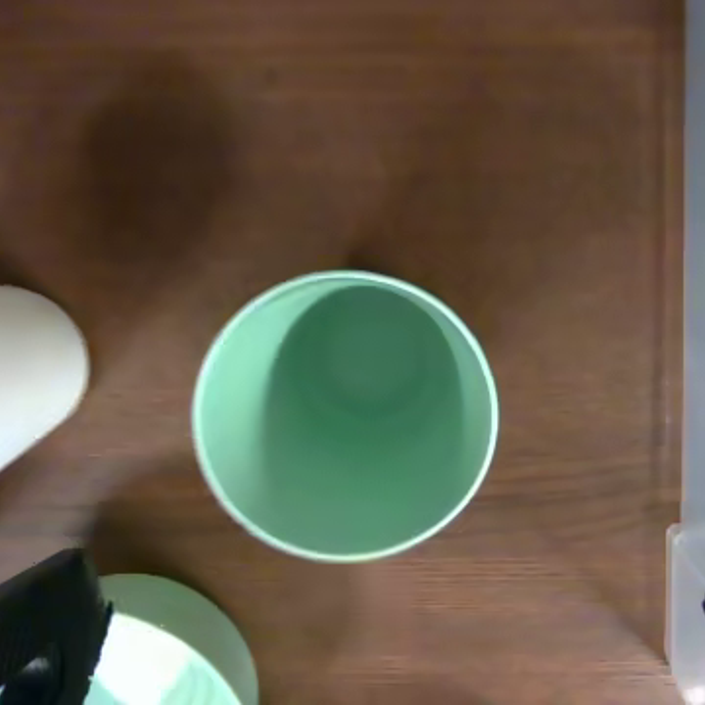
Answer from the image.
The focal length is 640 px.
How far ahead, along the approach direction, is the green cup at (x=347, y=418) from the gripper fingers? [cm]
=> 14.0
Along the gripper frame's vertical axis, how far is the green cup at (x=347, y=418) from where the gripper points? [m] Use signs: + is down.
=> 0.059
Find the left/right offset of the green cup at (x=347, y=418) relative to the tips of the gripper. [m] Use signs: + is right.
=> -0.025
